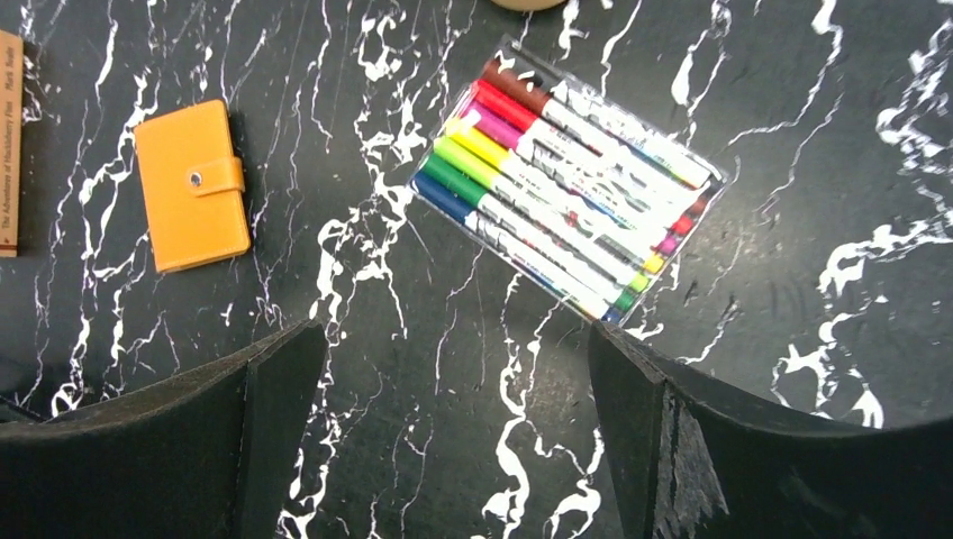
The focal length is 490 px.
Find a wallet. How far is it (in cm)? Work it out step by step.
Pixel: (190, 165)
Endpoints: (180, 110), (206, 263)
Apparent size = √((206 − 180)² + (263 − 110)²) = 155 px
True size ≈ 10.6 cm
Distance from the camera = focal length × true size / apparent size = 490 × 10.6 / 155 = 33.5 cm
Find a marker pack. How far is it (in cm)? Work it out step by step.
Pixel: (554, 176)
Endpoints: (453, 107), (673, 258)
Apparent size = √((673 − 453)² + (258 − 107)²) = 267 px
True size ≈ 14.6 cm
Distance from the camera = focal length × true size / apparent size = 490 × 14.6 / 267 = 26.8 cm
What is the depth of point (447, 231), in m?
0.296
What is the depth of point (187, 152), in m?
0.327
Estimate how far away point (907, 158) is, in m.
0.235
